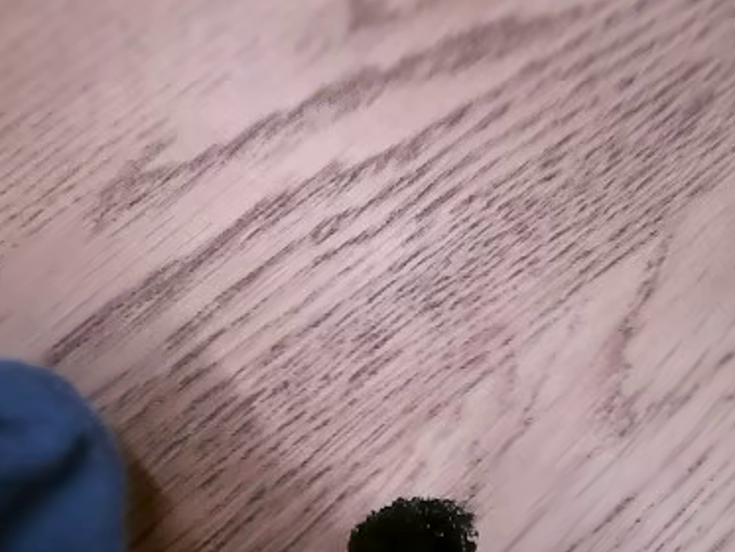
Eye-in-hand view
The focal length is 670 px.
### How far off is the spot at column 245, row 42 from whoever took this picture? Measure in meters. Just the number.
0.126

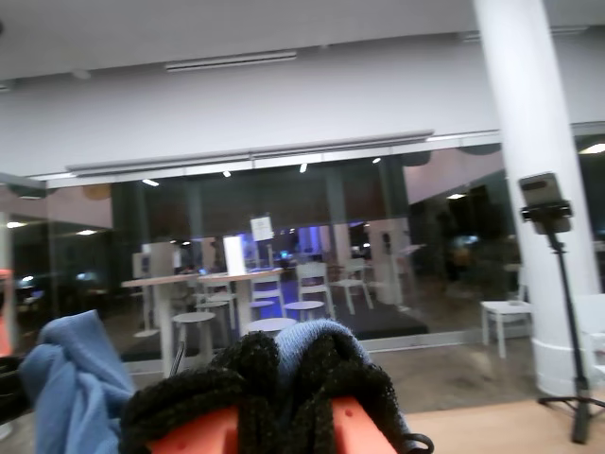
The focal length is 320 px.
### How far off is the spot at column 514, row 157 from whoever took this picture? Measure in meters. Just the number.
2.333

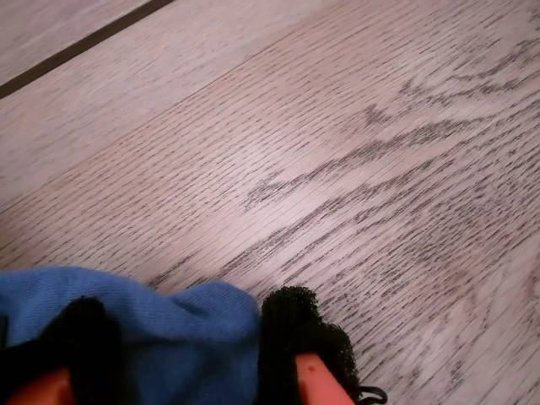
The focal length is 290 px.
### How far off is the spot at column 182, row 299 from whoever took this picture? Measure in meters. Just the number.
0.100

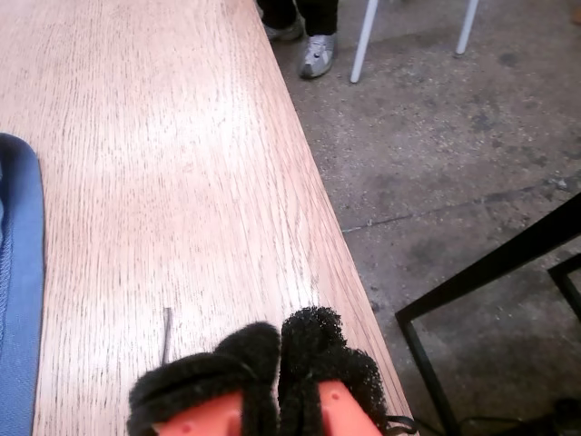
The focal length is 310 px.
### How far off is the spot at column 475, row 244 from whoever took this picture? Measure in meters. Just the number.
0.991

